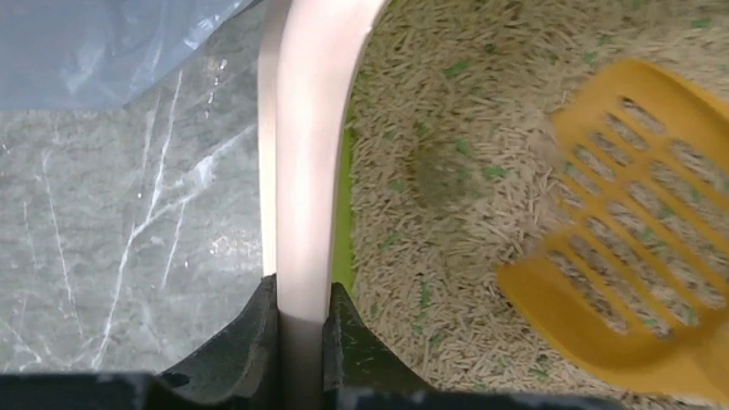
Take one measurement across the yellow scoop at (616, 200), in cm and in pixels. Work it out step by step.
Real span ≈ 12.9 cm
Endpoints: (616, 64), (616, 385)
Span in pixels = 385 − 64 = 321 px
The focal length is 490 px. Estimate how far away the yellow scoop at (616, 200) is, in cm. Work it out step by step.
Distance from the camera = focal length × real span / span in pixels = 490 × 12.9 / 321 = 19.7 cm
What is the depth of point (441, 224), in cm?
24.0
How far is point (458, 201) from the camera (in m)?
0.23
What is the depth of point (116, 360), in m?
0.33
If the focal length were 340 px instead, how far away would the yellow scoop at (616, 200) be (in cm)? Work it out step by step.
Distance from the camera = focal length × real span / span in pixels = 340 × 12.9 / 321 = 13.7 cm
